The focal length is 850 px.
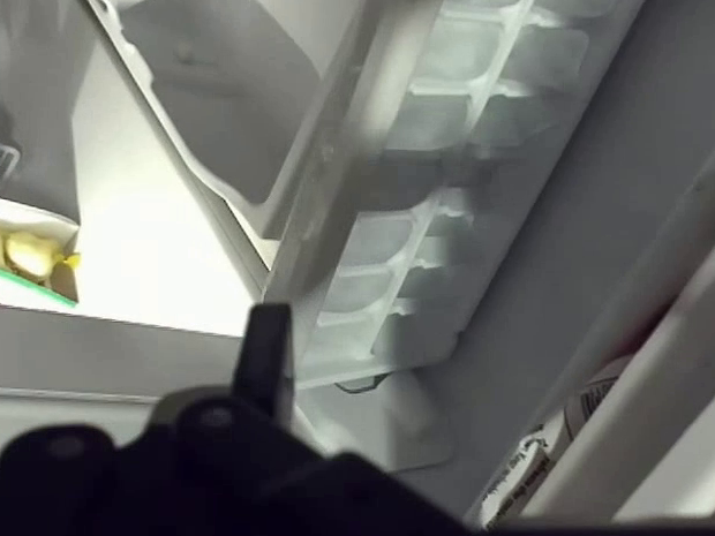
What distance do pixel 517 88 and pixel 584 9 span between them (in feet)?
0.163

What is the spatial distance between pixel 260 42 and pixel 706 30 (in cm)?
43.4

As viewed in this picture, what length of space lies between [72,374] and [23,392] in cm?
3.8

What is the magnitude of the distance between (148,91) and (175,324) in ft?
0.733

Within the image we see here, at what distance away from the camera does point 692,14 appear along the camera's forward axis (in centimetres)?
41.6

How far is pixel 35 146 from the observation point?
41.28 inches

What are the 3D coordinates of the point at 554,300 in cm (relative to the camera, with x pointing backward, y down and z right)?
(-50.9, 1.9, 11.9)

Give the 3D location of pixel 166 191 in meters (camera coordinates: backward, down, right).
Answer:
(-0.838, -0.076, -0.189)

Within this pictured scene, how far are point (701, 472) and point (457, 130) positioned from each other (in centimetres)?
21.7

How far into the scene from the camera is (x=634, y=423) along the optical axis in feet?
0.943

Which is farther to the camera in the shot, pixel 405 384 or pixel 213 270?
pixel 213 270

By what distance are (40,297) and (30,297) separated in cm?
1.0

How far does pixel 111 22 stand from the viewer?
2.578 ft

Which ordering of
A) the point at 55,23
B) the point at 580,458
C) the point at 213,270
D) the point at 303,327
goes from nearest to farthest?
the point at 580,458 → the point at 303,327 → the point at 213,270 → the point at 55,23

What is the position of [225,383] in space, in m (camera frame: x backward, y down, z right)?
(-0.580, 0.079, -0.090)

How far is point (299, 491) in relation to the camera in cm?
9.3

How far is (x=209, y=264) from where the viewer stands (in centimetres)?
78.0

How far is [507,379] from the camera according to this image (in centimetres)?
53.6

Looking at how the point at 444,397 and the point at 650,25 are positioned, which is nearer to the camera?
the point at 650,25

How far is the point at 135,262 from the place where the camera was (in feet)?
2.836

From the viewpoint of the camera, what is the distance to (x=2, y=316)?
1.668 feet

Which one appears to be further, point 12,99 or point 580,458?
point 12,99

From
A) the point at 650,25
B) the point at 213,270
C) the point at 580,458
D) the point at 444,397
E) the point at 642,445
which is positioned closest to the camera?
the point at 642,445
